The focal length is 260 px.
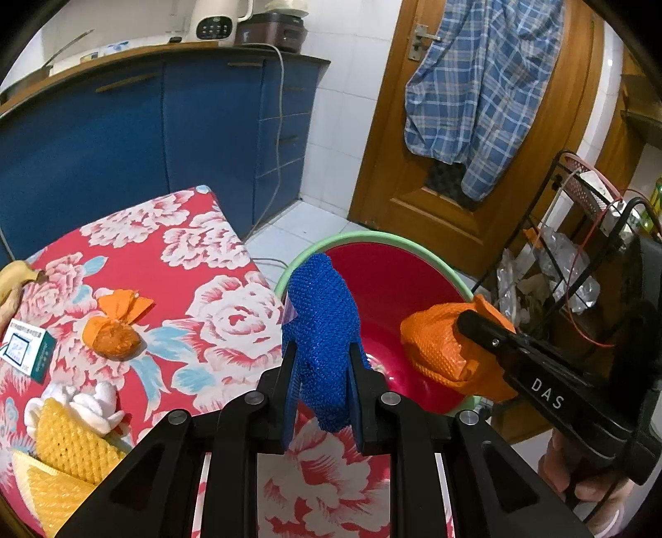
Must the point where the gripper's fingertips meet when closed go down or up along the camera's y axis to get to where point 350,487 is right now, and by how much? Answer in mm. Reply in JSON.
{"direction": "down", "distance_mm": 96}

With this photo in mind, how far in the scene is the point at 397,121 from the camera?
0.870 m

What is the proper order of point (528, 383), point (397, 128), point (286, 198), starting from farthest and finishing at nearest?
point (286, 198), point (397, 128), point (528, 383)

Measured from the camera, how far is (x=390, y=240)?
32.1cm

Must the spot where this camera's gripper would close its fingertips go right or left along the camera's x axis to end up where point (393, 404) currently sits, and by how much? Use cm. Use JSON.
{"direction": "right", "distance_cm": 2.2}

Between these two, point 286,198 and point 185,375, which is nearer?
point 185,375

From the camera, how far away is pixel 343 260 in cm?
33.1

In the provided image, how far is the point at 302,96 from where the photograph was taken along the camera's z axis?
876 millimetres

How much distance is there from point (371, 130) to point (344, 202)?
41.8cm

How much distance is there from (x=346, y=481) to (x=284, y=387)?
104mm

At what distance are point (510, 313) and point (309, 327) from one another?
2.358 ft

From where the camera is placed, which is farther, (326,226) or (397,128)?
(326,226)

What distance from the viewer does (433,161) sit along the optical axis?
919mm

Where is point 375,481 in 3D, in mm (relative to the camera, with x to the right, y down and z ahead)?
(33, 131, 128)

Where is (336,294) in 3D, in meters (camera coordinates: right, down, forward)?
(0.006, 0.005, 0.122)

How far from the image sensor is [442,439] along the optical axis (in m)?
0.061

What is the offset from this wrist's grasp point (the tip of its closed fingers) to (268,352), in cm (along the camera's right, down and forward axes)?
(-4.2, 1.7, 5.3)

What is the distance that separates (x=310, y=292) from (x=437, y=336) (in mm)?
108

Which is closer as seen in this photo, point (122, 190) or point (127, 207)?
point (122, 190)

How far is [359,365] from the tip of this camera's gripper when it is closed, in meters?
0.035

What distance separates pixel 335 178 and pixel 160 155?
2.904 ft

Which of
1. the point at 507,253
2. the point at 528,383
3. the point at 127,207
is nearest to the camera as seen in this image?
the point at 528,383

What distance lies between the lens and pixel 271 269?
3.285ft

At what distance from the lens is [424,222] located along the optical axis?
44.19 inches

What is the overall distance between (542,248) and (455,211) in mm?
618

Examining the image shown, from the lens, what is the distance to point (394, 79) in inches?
29.68

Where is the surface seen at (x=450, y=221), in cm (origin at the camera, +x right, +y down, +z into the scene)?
(57.8, -28.4, 105.7)
